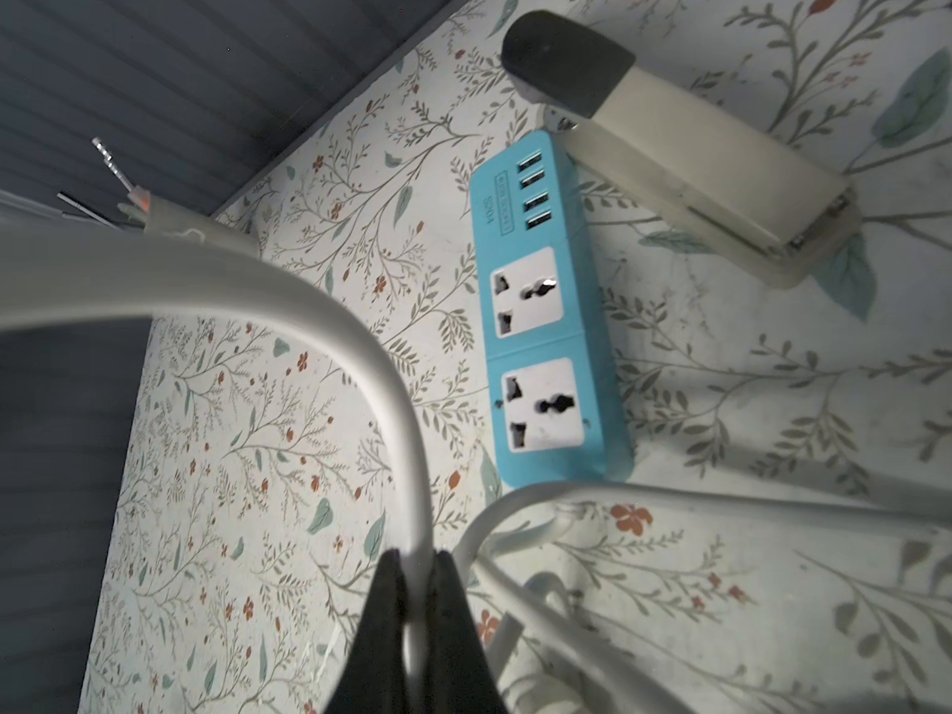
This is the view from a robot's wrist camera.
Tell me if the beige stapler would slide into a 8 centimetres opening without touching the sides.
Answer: Yes
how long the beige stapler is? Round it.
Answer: 15 centimetres
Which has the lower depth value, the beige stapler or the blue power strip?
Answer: The beige stapler
